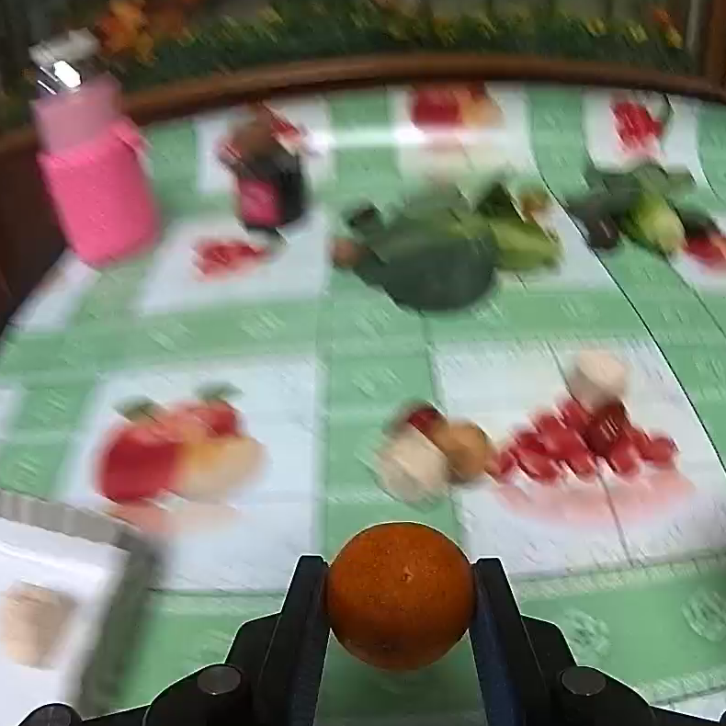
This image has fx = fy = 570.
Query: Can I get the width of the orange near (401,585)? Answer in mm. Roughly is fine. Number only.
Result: 29
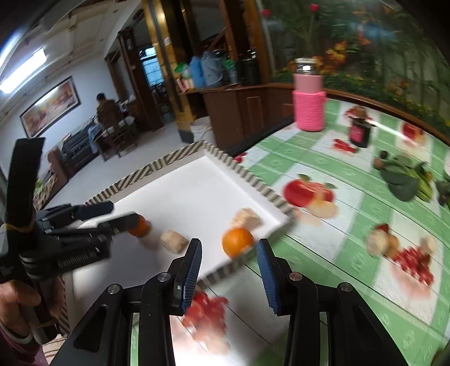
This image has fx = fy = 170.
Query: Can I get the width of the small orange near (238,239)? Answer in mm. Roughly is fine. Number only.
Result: 32
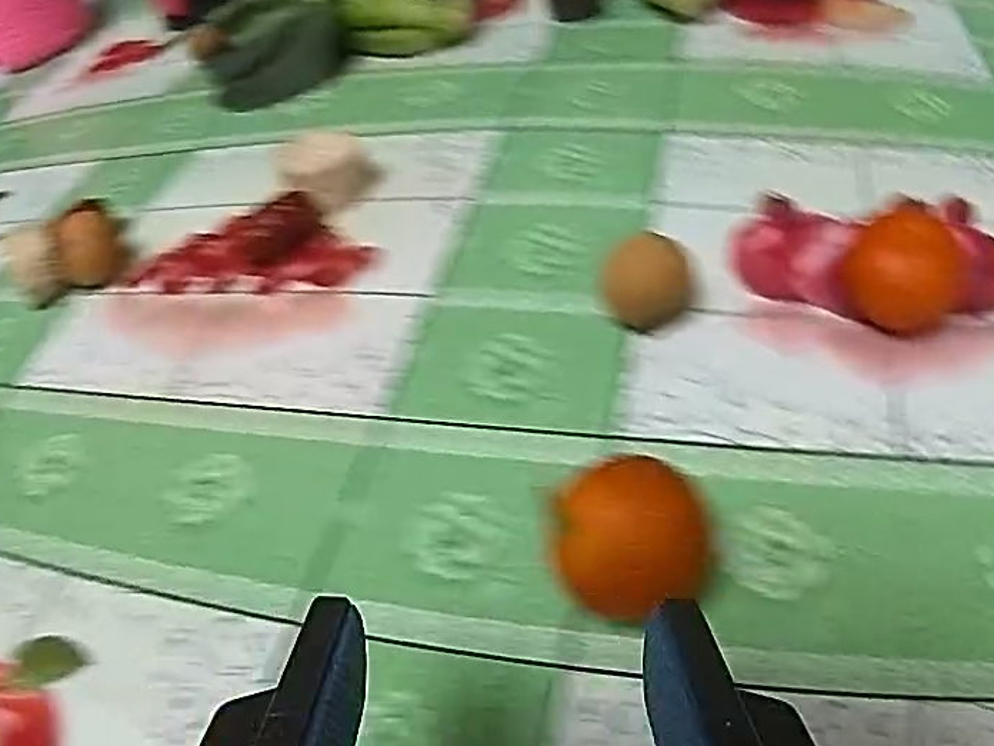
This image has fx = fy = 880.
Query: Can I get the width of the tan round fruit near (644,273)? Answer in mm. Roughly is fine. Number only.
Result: 25
